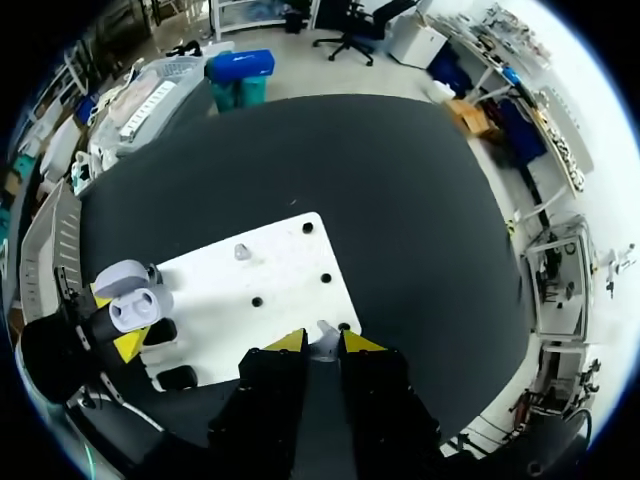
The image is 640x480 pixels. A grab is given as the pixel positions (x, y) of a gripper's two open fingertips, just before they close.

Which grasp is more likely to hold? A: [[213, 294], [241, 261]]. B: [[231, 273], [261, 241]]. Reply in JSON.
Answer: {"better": "B", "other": "finger_hits_object"}

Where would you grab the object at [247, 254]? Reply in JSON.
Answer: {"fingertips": [[234, 268], [256, 245]]}

